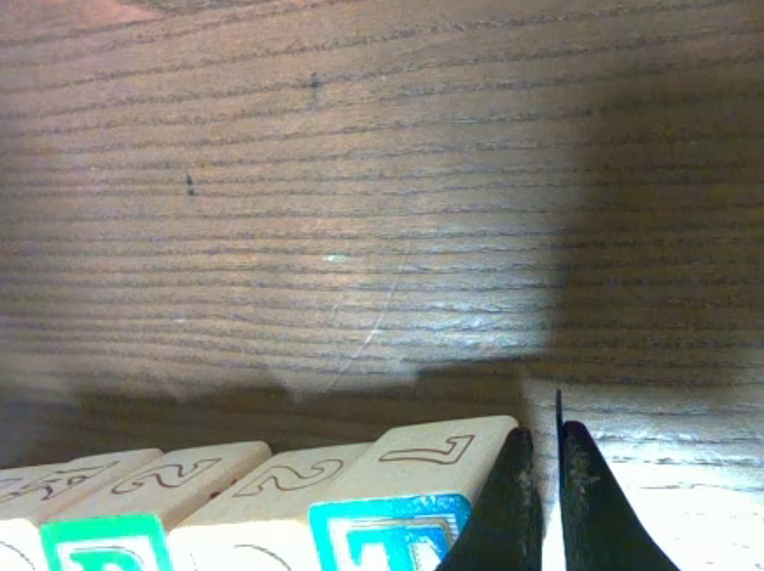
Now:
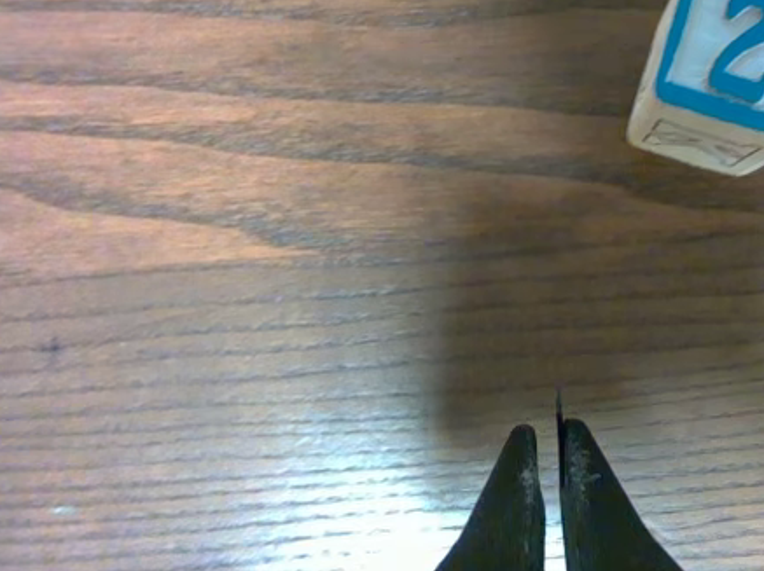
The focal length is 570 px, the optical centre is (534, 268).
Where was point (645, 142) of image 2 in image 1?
out of view
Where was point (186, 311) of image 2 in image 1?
[451, 37]
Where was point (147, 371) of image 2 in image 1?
[411, 109]
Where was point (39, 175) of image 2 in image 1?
out of view
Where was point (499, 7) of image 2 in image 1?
out of view
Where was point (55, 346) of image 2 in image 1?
[315, 83]
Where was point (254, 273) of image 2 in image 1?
out of view
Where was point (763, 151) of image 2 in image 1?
out of view
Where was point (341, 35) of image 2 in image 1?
out of view
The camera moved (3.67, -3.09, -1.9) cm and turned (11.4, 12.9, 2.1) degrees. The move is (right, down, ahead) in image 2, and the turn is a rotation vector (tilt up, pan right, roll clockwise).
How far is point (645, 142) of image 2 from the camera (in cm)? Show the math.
In image 1: out of view, so can't triangulate
Estimated depth ≈ 12.2 cm
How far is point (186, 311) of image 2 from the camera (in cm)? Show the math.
In image 1: (451, 37)
Lens distortion: small
Corrected for the turn = (451, 37) rotated by (-11.4, -12.9, -2.1) degrees = (315, 157)
Shift in y = 157 − 311 = -154 px
Pixels from centre = 157 − 268 = -111 px
Depth = (focal length × move down − pixels from centre × move ahead) / shift = (570 × (-3.09) − (-111) × (-1.9)) / (-154) = (-1761.3 − 210.9) / (-154) = -1972.2 / (-154) = 12.8 cm
